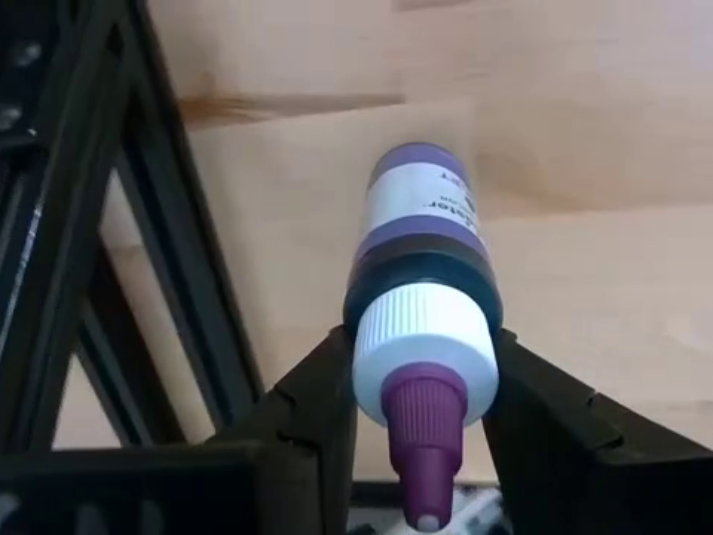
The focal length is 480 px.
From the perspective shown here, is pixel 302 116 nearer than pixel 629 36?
No

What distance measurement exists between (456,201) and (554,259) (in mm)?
74

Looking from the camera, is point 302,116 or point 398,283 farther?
point 302,116

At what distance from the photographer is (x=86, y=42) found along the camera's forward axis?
138mm

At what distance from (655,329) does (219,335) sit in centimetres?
17.5

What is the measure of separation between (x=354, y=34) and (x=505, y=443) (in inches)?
5.18

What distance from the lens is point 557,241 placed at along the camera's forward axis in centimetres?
17.2

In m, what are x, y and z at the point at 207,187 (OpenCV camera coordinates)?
(-0.058, -0.031, 0.193)

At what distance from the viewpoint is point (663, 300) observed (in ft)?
0.567

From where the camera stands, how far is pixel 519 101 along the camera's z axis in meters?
0.154

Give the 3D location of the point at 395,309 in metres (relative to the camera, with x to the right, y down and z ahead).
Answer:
(0.007, 0.008, 0.086)

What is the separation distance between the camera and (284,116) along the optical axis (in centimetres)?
17.4

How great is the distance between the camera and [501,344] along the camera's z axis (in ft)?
0.307

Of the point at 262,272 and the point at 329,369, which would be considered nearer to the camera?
the point at 329,369

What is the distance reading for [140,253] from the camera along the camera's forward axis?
203 millimetres

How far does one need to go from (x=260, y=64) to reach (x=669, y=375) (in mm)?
197

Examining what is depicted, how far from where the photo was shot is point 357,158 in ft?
0.573
